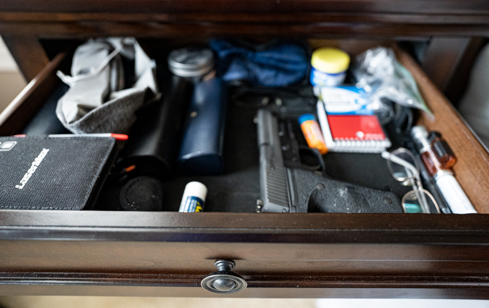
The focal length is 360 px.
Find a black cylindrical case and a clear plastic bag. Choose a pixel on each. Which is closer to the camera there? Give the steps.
Black cylindrical case: pixel (158, 132), depth ≈ 38.0 cm
Clear plastic bag: pixel (387, 80), depth ≈ 44.4 cm
Depths: 38.0 < 44.4
Closer: black cylindrical case
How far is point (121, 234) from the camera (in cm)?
26.9
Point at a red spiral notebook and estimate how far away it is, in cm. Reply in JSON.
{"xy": [352, 132], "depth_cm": 41.9}
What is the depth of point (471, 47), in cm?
44.4
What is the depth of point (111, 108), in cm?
36.7
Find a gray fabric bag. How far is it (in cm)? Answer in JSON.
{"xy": [106, 84], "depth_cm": 40.3}
